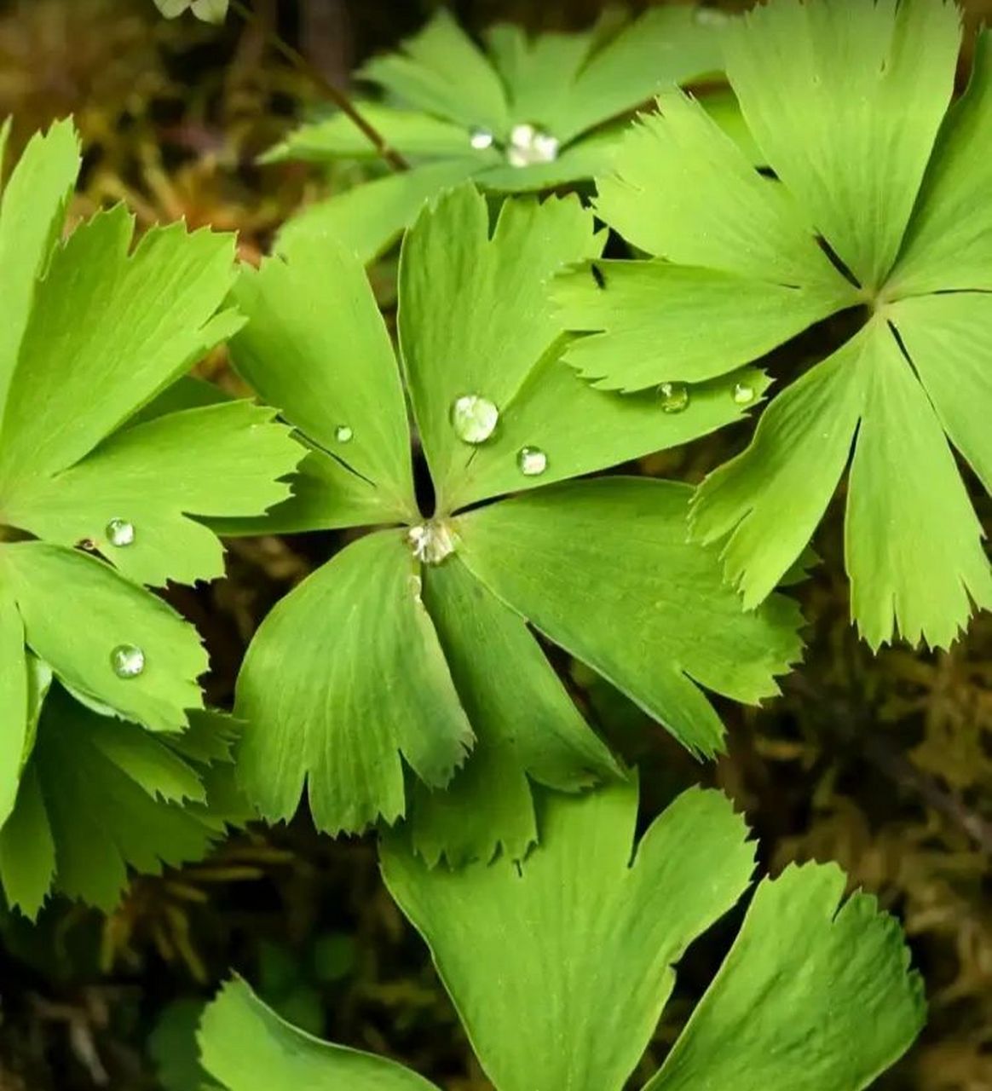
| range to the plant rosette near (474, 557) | 20.7 cm |
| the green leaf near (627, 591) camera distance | 20.3 cm |
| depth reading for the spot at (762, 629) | 20.1 cm |
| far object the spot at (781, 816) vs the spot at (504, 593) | the spot at (781, 816) |
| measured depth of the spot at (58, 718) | 20.6 cm |
